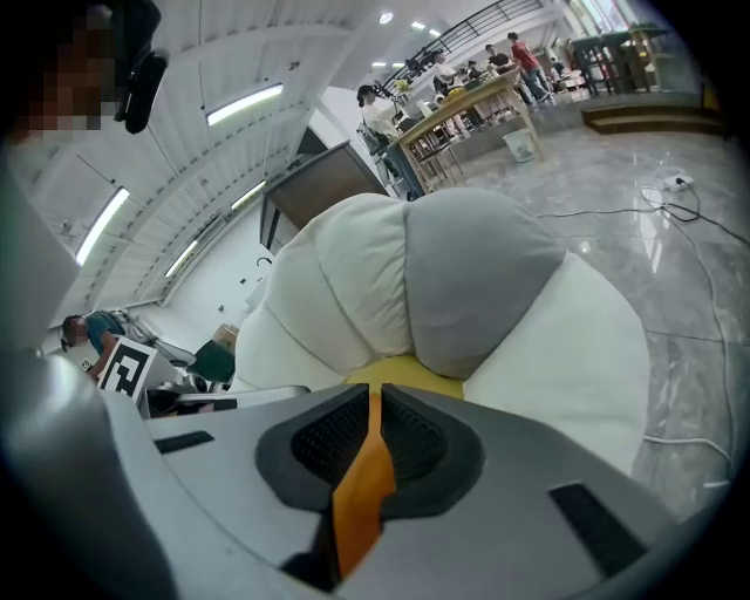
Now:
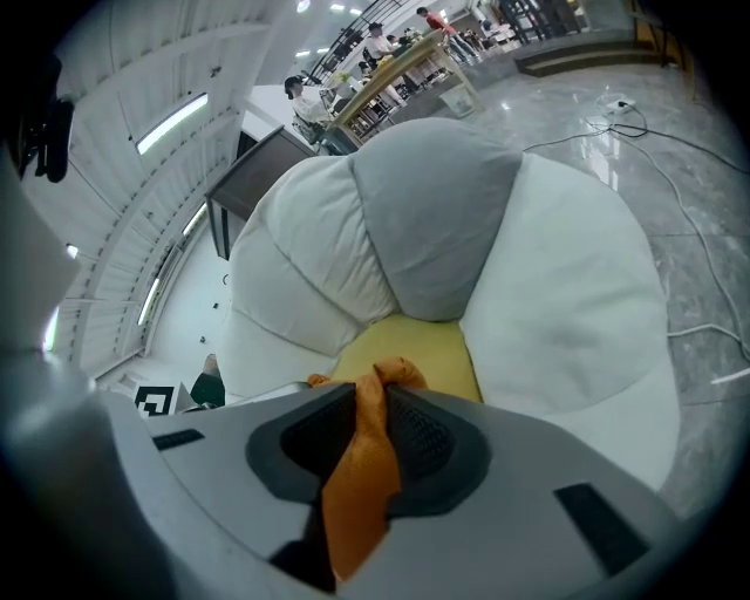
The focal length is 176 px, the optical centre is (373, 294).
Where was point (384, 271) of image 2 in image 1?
[410, 317]
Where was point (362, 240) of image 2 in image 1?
[397, 286]
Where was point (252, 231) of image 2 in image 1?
[300, 244]
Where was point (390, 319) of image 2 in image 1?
[403, 359]
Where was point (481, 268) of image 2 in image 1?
[495, 346]
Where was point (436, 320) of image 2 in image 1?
[443, 375]
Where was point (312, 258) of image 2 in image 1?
[349, 287]
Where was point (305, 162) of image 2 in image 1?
[363, 196]
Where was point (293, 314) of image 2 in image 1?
[318, 328]
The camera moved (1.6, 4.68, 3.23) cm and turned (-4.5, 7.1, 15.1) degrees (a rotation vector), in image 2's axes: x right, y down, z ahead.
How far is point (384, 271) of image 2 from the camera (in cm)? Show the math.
Match in image 1: (410, 317)
Lens distortion: small
With the camera's turn undone = (410, 317) rotated by (4.5, -7.1, -15.1) degrees = (391, 296)
Disparity in y = 296 - 271 = 25 px
Pixels from centre = 296 - 294 = 2 px
Depth = (focal length * move down - pixels from centre * move ahead) / disparity = (176 * 4.68 - 2 * 3.23) / 25 = (823.68 - 6.46) / 25 = 817.22 / 25 = 32.7 cm
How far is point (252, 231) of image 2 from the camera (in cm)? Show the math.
Match in image 1: (300, 244)
Lens distortion: too large to triangulate
Depth ~ 34.9 cm
